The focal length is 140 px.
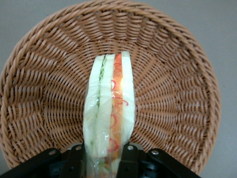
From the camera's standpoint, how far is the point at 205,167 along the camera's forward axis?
264 millimetres

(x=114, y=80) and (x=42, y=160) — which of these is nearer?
(x=42, y=160)

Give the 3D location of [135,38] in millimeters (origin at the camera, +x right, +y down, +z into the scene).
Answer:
(24, -79, 215)

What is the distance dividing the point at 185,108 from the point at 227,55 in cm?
12.9

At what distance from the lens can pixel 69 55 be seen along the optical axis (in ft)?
0.712

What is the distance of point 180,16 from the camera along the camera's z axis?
0.794 ft

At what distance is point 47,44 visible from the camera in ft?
0.621

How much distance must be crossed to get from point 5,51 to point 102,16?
0.533 feet

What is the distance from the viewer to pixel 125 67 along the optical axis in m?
0.161

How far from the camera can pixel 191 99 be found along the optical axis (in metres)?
0.216

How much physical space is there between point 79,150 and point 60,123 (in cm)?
12.4

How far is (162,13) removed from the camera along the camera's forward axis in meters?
0.182

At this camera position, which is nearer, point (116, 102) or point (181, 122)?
point (116, 102)

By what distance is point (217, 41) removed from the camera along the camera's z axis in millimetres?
250

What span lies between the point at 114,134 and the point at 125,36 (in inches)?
5.95

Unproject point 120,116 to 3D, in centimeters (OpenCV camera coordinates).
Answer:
(0.1, 2.4, 13.5)
